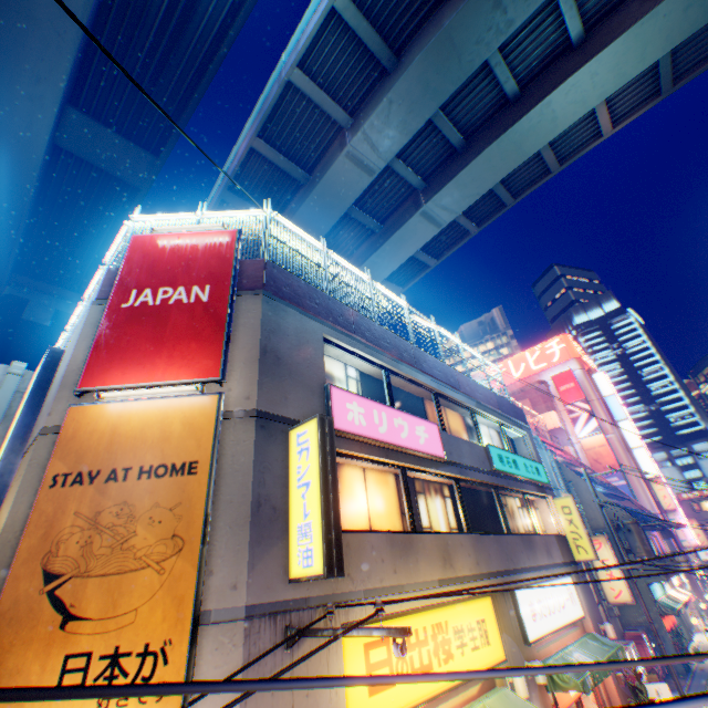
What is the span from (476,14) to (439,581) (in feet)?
61.1

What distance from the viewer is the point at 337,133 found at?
1759cm

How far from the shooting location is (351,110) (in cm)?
1669

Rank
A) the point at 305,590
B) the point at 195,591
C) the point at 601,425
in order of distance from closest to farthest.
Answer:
the point at 195,591 < the point at 305,590 < the point at 601,425

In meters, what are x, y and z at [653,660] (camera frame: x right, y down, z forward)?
(1.96, 2.01, 2.32)

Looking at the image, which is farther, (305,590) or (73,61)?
(73,61)

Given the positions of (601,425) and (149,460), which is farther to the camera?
(601,425)

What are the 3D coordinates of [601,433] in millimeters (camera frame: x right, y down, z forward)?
(29924, 9573, 42844)

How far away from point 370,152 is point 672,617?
110ft

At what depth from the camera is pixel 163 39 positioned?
1504 cm

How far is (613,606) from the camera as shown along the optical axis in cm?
2002

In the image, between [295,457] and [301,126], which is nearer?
[295,457]

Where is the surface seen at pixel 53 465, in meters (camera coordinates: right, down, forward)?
(-4.90, 1.81, 5.78)

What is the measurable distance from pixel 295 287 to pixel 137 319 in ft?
11.9

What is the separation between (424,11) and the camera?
46.1 ft

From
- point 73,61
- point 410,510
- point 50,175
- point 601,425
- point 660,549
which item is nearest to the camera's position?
point 410,510

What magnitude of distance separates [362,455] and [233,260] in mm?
5485

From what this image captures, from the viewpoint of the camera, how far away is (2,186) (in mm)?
17766

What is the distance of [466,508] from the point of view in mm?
11688

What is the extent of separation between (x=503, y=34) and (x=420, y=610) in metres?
19.3

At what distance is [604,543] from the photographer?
20.6 metres

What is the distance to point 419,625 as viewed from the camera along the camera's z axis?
7281mm

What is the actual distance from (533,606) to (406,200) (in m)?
19.9
